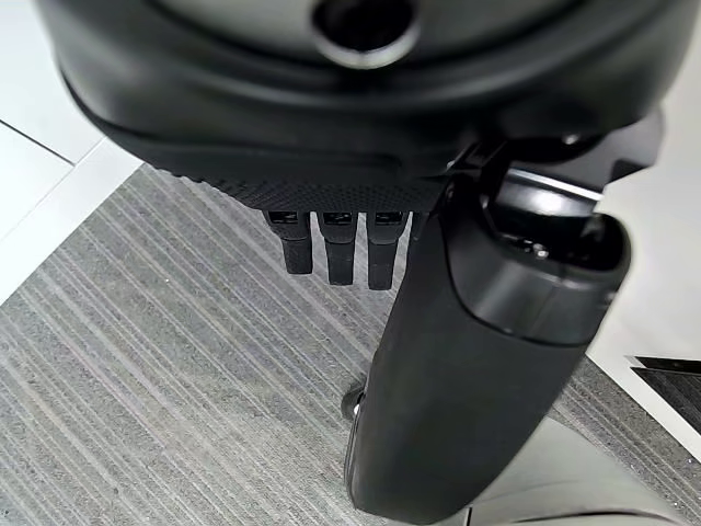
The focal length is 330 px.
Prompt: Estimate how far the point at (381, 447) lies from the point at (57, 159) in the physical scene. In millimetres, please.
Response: 695 mm

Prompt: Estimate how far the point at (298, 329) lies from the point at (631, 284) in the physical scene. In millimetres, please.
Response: 466 mm

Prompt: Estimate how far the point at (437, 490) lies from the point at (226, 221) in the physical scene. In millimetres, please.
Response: 616 mm

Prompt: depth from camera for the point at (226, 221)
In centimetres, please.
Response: 60.4 cm

